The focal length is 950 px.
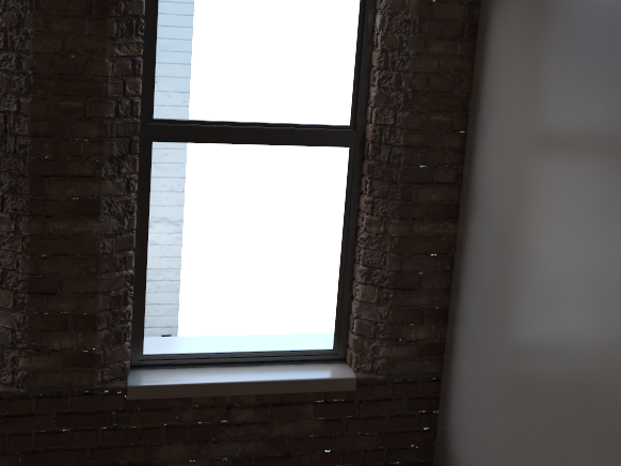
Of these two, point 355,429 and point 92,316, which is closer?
point 92,316

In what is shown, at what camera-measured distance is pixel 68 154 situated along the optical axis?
3627mm

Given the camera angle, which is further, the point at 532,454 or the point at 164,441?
the point at 164,441

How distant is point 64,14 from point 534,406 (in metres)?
2.19

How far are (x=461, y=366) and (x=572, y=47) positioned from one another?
155 cm

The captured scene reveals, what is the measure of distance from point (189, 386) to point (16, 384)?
670mm

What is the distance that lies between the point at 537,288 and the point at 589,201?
480 millimetres

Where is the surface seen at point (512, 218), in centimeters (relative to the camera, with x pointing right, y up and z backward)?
(75, 5, -347)

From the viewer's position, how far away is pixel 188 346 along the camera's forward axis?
4.14 m

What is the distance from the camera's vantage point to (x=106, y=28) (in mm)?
3509

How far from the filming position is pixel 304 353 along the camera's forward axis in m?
4.25

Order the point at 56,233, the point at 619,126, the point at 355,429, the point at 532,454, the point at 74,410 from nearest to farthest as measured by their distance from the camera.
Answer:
the point at 619,126 < the point at 532,454 < the point at 56,233 < the point at 74,410 < the point at 355,429

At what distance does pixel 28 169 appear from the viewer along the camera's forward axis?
3.62 metres

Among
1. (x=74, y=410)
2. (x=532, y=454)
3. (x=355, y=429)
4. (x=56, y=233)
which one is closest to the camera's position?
(x=532, y=454)

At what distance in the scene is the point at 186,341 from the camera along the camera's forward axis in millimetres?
4137

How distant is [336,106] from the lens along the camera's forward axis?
3971 mm

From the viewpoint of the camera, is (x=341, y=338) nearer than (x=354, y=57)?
No

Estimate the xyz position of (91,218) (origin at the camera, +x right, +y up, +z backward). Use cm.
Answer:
(-84, 6, -373)

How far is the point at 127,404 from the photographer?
398cm

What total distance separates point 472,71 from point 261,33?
880mm

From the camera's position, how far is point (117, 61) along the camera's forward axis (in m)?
3.58

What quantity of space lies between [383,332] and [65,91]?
166 centimetres

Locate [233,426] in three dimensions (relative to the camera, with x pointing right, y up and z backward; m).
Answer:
(-0.32, -0.80, -4.11)
